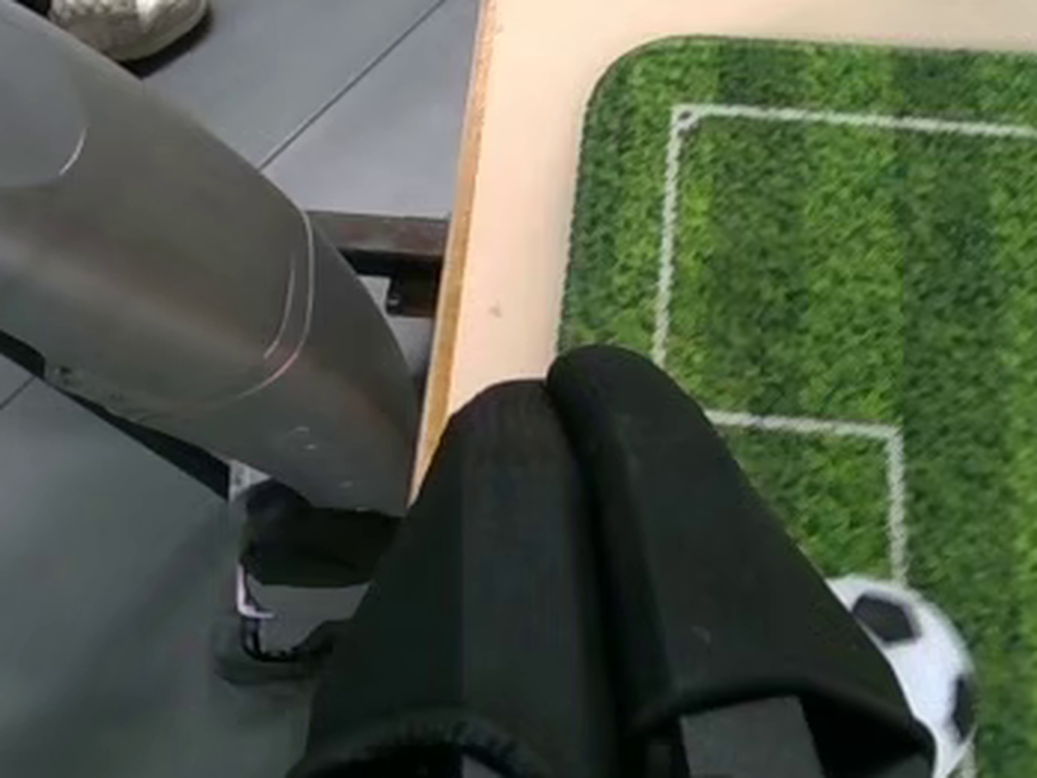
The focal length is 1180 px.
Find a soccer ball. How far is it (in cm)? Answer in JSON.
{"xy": [901, 622], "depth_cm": 12.0}
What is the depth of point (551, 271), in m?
0.156
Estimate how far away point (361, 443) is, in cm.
53.8
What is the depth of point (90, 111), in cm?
36.2
